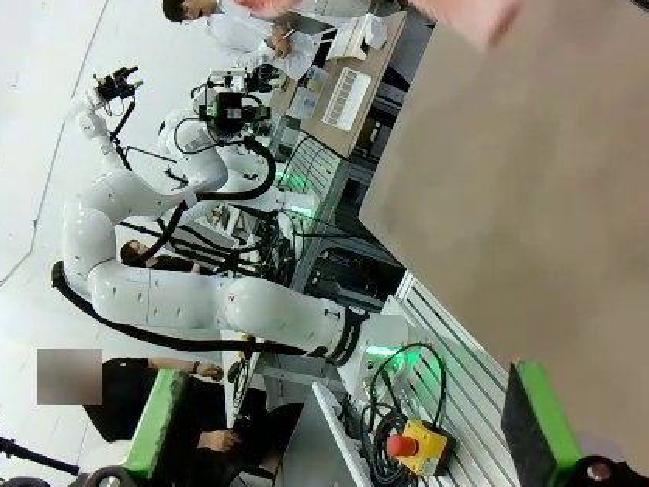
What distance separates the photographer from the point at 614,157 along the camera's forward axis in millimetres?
558

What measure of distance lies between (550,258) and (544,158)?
0.143 meters

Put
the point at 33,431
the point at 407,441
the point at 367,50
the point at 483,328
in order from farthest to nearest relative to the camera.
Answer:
the point at 33,431
the point at 367,50
the point at 407,441
the point at 483,328

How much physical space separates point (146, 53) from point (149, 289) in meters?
3.122

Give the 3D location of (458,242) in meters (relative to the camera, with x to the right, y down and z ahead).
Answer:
(0.201, -0.001, 0.825)

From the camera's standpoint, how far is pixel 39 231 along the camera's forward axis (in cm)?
392.2

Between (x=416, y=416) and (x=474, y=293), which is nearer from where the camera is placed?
(x=474, y=293)

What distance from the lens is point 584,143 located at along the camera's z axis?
24.20 inches

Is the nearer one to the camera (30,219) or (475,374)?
(475,374)

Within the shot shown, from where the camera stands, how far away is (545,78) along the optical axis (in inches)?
28.68

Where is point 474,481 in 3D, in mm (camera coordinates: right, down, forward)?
(238, 383, 824)

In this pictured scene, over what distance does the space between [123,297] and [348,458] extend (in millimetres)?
567

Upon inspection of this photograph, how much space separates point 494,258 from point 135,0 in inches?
141.60

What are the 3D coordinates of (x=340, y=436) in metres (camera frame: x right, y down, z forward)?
(0.036, 0.430, 1.201)

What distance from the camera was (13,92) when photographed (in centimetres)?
350.1

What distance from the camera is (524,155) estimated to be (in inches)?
28.71

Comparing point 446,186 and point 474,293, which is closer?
point 474,293

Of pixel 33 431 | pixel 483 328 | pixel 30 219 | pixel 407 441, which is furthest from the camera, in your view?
pixel 30 219

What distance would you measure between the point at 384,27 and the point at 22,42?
8.950 feet

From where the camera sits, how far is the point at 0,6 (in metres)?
3.236

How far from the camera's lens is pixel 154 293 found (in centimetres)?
103.2

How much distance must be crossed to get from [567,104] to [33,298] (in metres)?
4.270

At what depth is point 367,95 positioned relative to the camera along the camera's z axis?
208.4 cm
